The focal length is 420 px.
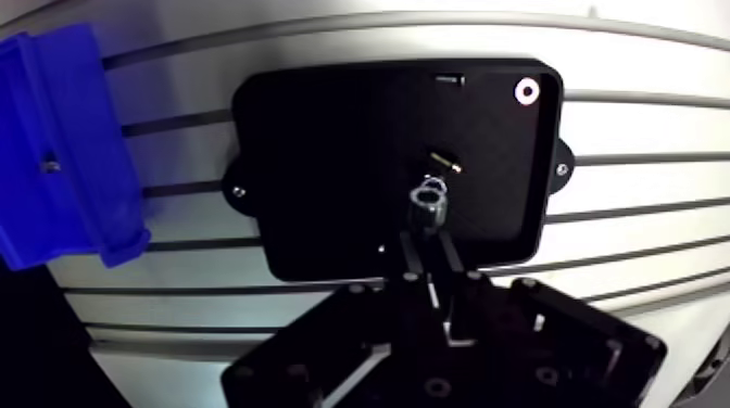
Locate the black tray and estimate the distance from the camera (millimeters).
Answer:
[314, 152], 262 millimeters

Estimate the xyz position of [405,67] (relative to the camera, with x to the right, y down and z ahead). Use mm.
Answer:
(33, -81, 230)

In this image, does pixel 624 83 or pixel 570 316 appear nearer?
pixel 570 316

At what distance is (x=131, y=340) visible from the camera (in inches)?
14.91

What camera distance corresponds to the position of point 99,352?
1.237 feet

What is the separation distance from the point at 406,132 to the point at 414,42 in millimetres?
57

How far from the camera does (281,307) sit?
345 millimetres

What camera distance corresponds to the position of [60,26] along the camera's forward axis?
0.213 m

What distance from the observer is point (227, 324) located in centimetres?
35.8

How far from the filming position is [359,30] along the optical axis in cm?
22.6

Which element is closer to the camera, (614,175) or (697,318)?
(614,175)

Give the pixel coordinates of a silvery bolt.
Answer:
(429, 203)

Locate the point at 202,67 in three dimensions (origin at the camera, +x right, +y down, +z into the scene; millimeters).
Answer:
(-91, -87, 236)

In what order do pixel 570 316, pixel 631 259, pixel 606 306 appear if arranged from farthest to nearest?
pixel 606 306 → pixel 631 259 → pixel 570 316

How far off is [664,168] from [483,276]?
258mm

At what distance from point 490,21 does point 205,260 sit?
0.270 meters

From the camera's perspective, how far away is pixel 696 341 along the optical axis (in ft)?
1.260

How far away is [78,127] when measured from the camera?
0.672 feet

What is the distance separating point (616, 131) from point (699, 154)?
11.0 cm
